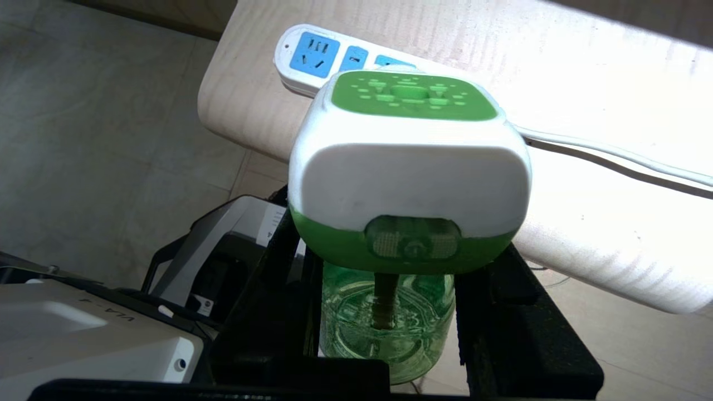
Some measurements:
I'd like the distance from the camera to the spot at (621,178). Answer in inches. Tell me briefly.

The z-distance from the camera to the spot at (621,178) is 11.1in.

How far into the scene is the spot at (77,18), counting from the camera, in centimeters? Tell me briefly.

The camera is separated from the spot at (77,18) by 126.2cm.

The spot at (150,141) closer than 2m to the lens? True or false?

true

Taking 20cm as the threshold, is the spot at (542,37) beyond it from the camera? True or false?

true

